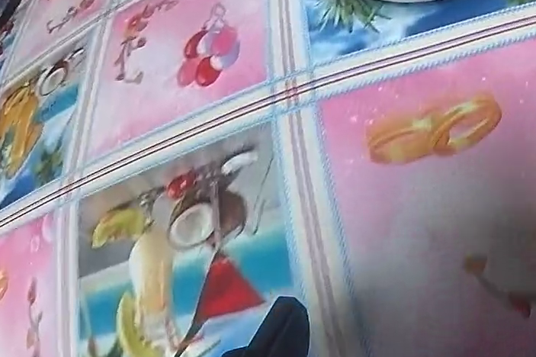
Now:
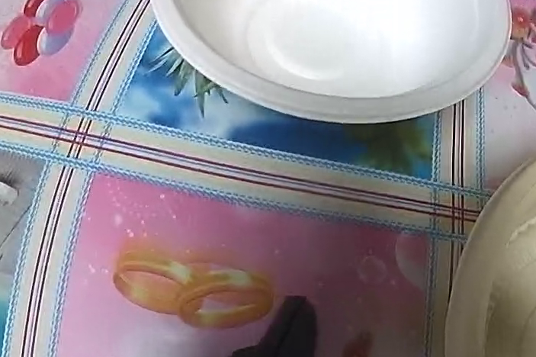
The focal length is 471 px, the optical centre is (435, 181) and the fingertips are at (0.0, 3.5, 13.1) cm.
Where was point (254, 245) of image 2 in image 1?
[466, 82]
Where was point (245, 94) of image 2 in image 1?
out of view
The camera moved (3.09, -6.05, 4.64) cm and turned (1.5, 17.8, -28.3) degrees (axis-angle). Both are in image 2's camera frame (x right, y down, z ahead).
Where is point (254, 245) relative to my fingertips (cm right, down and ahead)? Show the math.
Match in image 1: (466, 82)
Lens distortion: large, but it has little effect on this depth
With the camera's turn undone = (466, 82) rotated by (-1.5, -17.8, 28.3) degrees = (365, 84)
Parallax in y = 84 − 245 = -161 px
Pixels from centre = 84 − 181 = -97 px
Depth = (focal length × move down − pixels from centre × move ahead) / parallax = (471 × (-6.05) − (-97) × 4.64) / (-161) = (-2849.55 − (-450.08)) / (-161) = -2399.47 / (-161) = 14.9 cm
Right of the camera ≈ -6.1 cm
Down from the camera ≈ 2.1 cm
Offset = (right, down, depth) − fingertips = (-6.1, 2.1, 14.9) − (0.0, 3.5, 13.1) = (-6.1, -1.4, 1.8) cm
Between the fingers? no
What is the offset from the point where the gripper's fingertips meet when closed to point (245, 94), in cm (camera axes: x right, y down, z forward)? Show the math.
Match in image 1: out of view, so can't triangulate
Depth ≈ 11.6 cm
Right of the camera ≈ -5.0 cm
Down from the camera ≈ -2.3 cm
Offset = (right, down, depth) − fingertips = (-5.0, -2.3, 11.6) − (0.0, 3.5, 13.1) = (-5.0, -5.8, -1.5) cm
Between the fingers? no
